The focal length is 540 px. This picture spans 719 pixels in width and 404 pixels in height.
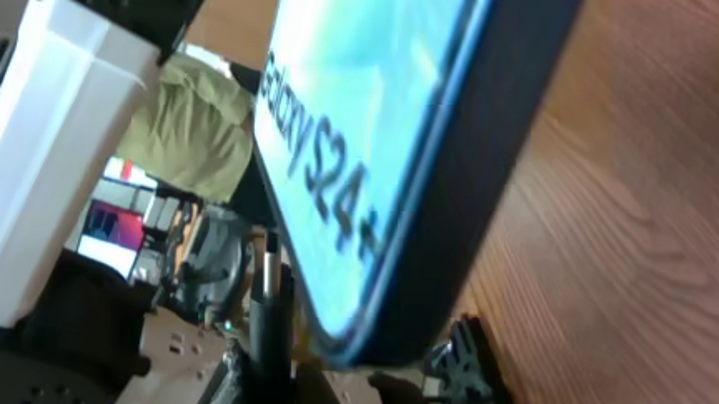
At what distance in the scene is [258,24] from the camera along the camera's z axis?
0.770m

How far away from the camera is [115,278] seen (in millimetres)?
329

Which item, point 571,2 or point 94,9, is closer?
point 571,2

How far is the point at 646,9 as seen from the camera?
52.1 centimetres

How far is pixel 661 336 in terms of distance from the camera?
427 mm

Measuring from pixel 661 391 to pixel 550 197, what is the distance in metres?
0.204

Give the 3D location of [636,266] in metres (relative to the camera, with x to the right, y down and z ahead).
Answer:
(0.216, 0.051, 0.459)

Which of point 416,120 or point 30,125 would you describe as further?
point 30,125

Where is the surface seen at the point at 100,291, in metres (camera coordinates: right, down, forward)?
(-0.156, 0.055, 0.310)

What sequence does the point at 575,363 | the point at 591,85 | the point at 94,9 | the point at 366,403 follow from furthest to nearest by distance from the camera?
the point at 591,85
the point at 575,363
the point at 366,403
the point at 94,9

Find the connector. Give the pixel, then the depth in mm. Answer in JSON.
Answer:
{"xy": [272, 320], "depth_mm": 88}

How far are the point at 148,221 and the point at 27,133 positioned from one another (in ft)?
10.441

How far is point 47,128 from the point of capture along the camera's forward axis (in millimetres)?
213

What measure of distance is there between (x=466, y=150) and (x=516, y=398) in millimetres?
540

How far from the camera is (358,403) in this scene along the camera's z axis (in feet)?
1.322

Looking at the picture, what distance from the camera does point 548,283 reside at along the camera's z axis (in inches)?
20.94

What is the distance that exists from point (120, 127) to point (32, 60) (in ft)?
0.142

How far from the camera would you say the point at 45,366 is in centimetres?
26.3
